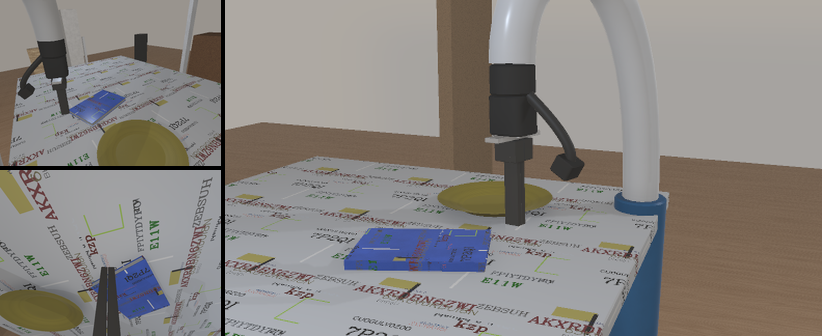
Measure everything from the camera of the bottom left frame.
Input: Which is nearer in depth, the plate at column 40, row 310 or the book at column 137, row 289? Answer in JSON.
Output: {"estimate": "book"}
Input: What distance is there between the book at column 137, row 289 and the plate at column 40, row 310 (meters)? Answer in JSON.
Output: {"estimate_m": 0.269}
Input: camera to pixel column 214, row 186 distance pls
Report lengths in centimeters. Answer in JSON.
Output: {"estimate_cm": 10.4}
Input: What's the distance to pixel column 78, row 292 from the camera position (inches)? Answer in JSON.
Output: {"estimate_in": 7.5}
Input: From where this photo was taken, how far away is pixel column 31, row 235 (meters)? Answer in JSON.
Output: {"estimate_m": 0.124}
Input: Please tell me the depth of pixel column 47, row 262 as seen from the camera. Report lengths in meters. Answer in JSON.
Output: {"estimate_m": 0.148}
